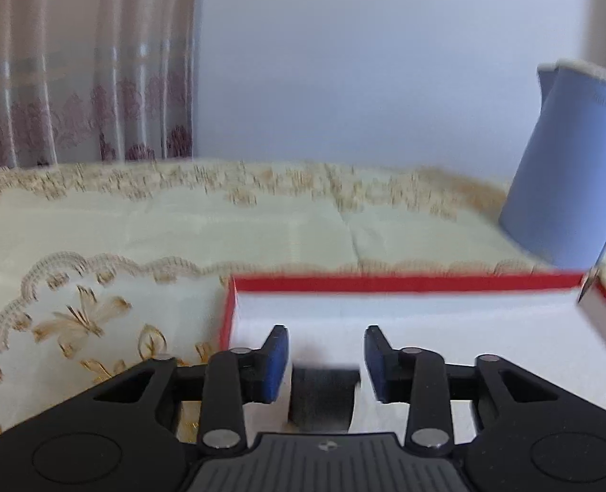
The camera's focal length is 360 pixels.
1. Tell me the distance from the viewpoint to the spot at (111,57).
31.1 inches.
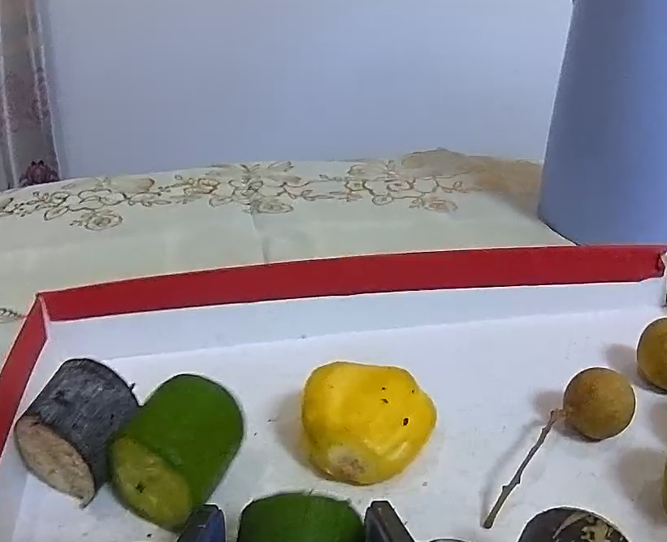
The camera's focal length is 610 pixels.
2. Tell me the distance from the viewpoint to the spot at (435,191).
18.6 inches.
